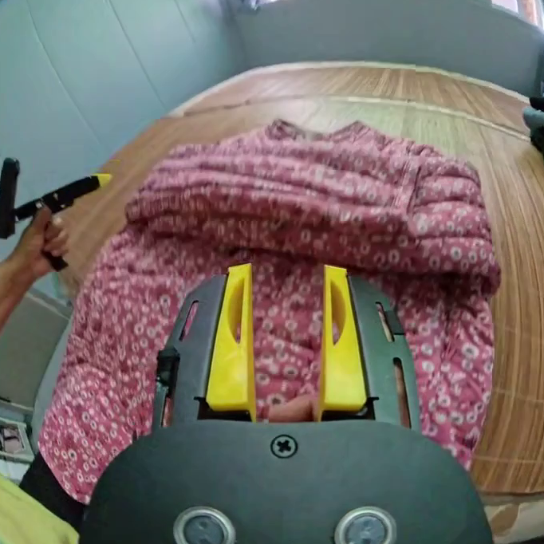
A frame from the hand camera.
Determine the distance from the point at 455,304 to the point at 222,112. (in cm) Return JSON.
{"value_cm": 90.0}

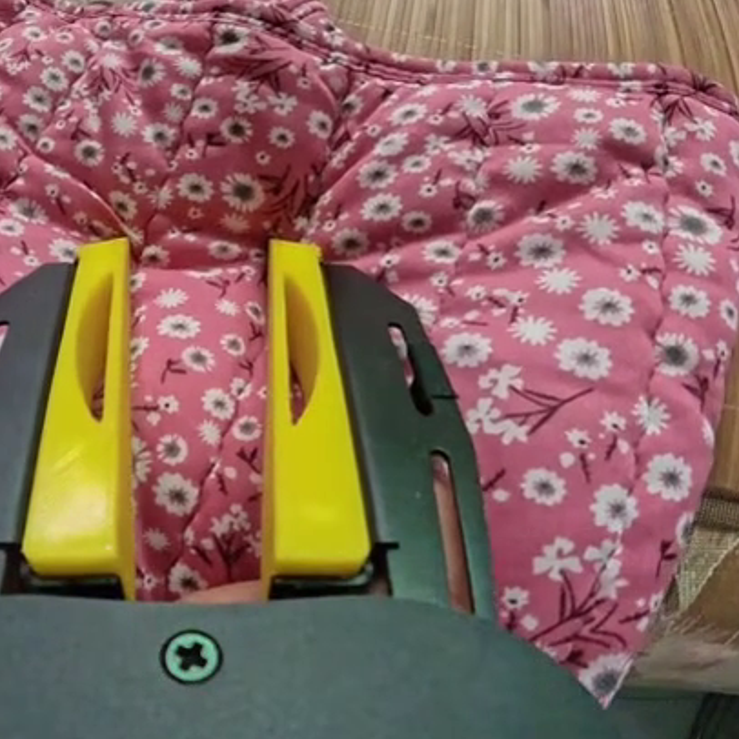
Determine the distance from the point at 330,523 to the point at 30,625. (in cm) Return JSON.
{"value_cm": 4.1}

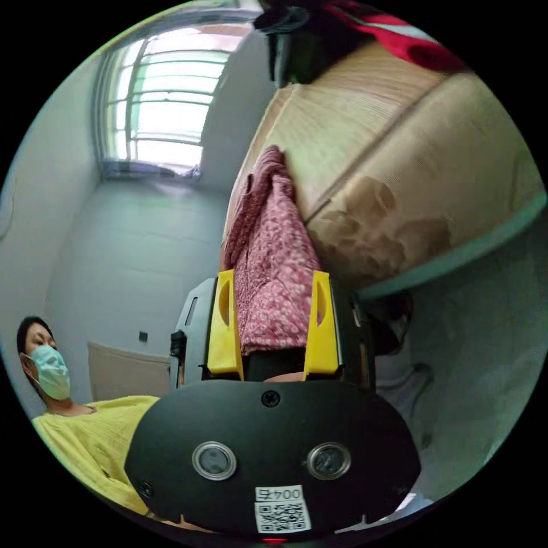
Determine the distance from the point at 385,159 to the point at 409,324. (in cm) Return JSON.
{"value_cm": 57.5}

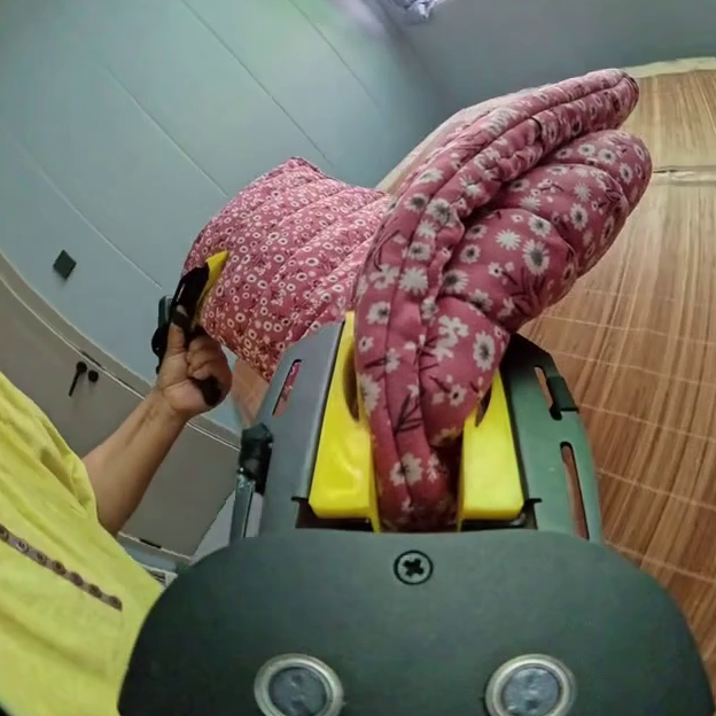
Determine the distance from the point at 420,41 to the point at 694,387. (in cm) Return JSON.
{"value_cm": 239.6}

